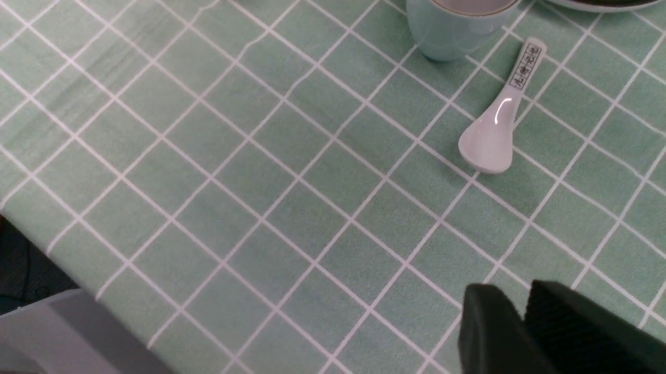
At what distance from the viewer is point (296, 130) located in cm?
34.4

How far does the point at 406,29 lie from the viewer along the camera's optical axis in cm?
36.9

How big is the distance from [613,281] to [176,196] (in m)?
0.303

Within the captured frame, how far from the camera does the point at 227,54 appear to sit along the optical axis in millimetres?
360

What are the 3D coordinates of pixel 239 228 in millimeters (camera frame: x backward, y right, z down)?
(-324, -71, 23)

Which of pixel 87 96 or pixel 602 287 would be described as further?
pixel 87 96

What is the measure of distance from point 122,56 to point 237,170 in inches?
5.06

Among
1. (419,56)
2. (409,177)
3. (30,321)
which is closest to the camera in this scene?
(409,177)

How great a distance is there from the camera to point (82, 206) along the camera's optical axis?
326mm

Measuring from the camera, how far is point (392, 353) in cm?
30.4

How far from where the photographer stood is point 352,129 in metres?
0.345

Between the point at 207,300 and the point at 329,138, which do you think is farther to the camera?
the point at 329,138

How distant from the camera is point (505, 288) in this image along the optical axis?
317 millimetres

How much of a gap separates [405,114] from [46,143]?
0.850 ft

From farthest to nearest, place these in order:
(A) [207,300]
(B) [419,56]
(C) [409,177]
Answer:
(B) [419,56] > (C) [409,177] > (A) [207,300]

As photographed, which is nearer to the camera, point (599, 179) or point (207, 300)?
point (207, 300)

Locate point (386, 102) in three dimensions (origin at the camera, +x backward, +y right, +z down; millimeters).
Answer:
(-352, 33, -70)

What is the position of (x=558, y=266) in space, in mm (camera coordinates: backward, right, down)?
(-321, 146, 48)

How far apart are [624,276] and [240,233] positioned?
26.2 cm

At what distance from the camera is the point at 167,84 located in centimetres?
35.2

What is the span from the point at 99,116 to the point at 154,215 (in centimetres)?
8.8

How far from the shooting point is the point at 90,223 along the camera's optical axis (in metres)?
0.323

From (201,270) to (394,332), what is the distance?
134 millimetres
